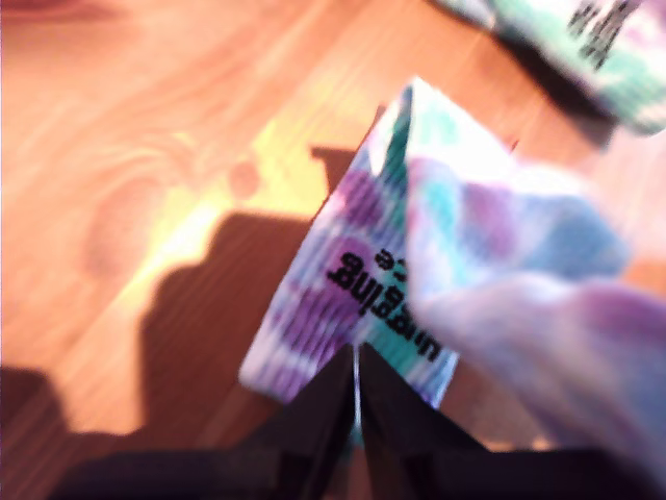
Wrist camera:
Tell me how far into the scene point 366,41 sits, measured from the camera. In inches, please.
7.8 in
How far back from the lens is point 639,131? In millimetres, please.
241 mm
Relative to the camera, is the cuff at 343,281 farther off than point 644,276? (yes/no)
No
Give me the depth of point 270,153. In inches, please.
6.8 in
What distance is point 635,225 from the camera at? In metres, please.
0.262 m
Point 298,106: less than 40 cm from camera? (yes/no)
Yes
